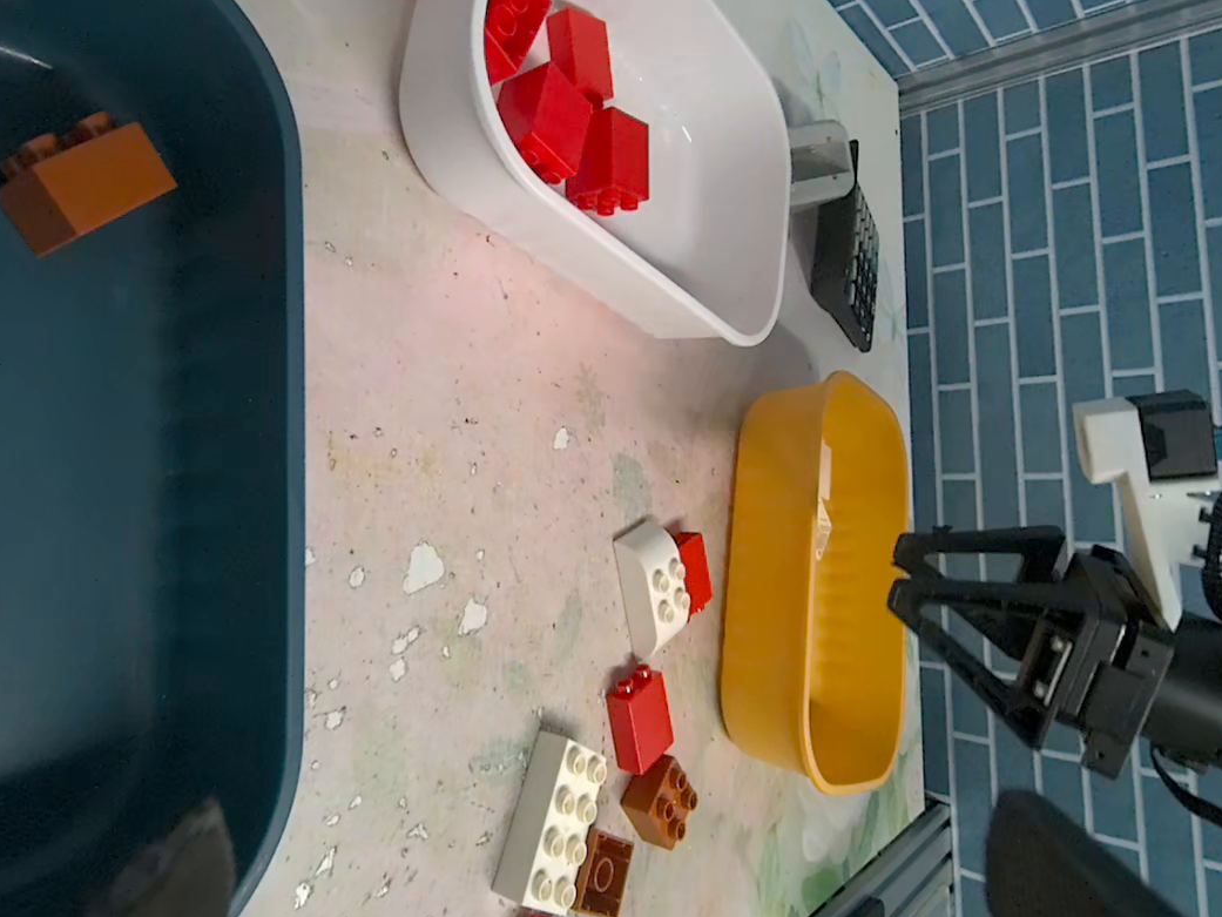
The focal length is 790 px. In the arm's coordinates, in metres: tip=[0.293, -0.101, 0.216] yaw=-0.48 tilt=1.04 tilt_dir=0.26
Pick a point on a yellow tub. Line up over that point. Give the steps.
Yellow tub: pixel (788, 663)
Spot straight below the gripper: (19, 651)
Offset right in the image ≈ 0.364 m
Offset up in the image ≈ -0.050 m
Image right, in the arm's axes = (cos(yaw), sin(yaw)) = (cos(-0.48), sin(-0.48)) = (0.887, -0.462)
Image up, in the arm's axes = (-sin(yaw), cos(yaw)) = (0.462, 0.887)
Move = offset right × image right + offset up × image up = 0.364 × (0.887, -0.462) + (-0.050) × (0.462, 0.887) = (0.300, -0.213) m
Target = tip + move = (0.293, -0.101) + (0.300, -0.213) = (0.593, -0.314) m
Length of the move = √(0.300² + (-0.213)²) = 0.368 m
Already lined up (within 0.02 m)? 0.368 ≥ 0.02, so no
